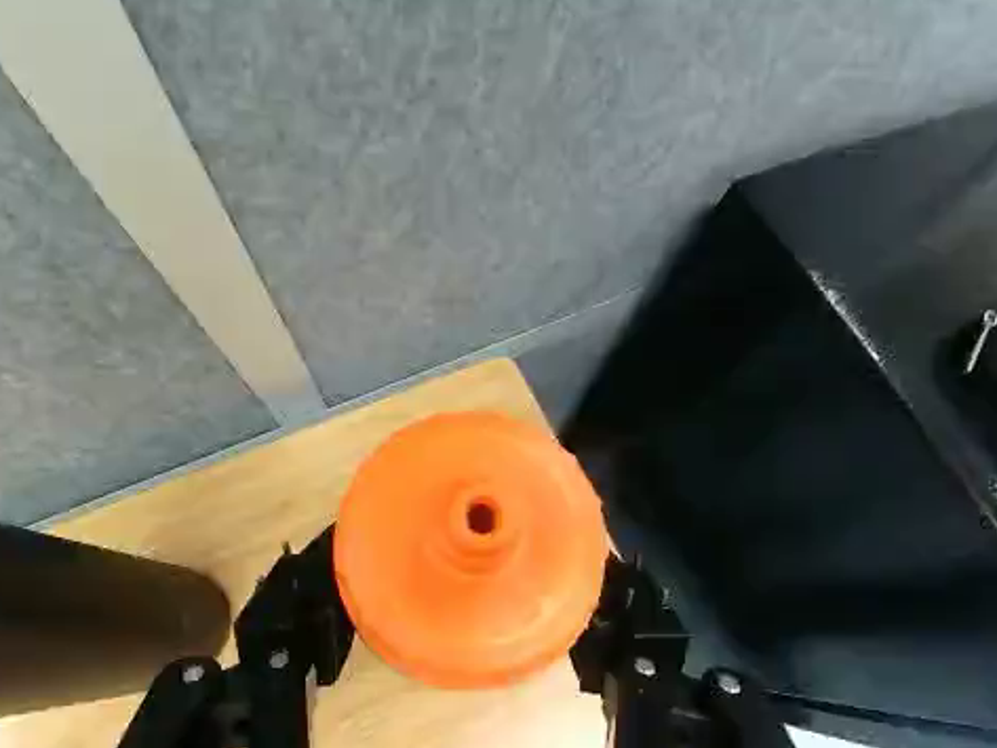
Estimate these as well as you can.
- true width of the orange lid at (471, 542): 6 centimeters.
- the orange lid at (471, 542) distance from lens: 10 centimeters.
